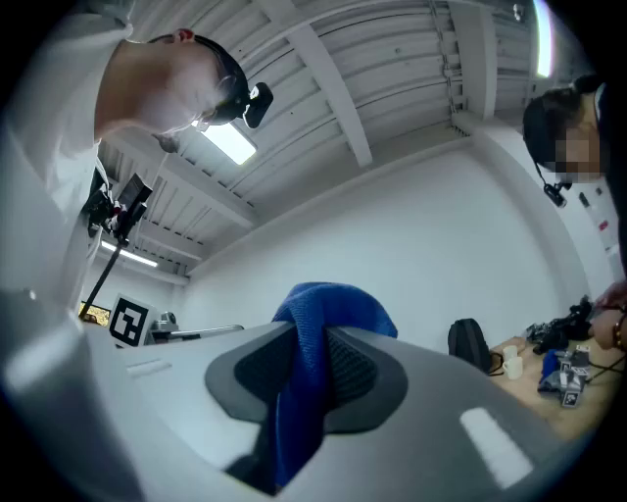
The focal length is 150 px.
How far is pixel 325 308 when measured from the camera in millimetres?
105

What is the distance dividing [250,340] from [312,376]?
0.056 m

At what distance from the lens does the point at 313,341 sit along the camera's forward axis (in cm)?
9.4

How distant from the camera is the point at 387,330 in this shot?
10.9 centimetres

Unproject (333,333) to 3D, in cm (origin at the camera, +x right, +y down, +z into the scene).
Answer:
(1.2, 5.4, 8.6)

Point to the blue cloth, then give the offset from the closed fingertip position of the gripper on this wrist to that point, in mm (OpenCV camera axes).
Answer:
[328, 308], offset (18, -9, -1)

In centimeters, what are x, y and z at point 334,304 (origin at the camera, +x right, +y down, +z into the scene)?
(1.5, 4.2, 10.7)

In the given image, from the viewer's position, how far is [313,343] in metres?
0.093

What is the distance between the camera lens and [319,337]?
0.096m

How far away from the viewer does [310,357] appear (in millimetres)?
90

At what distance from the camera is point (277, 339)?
0.078m

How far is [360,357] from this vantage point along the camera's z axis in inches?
2.42

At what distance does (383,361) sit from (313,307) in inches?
2.32
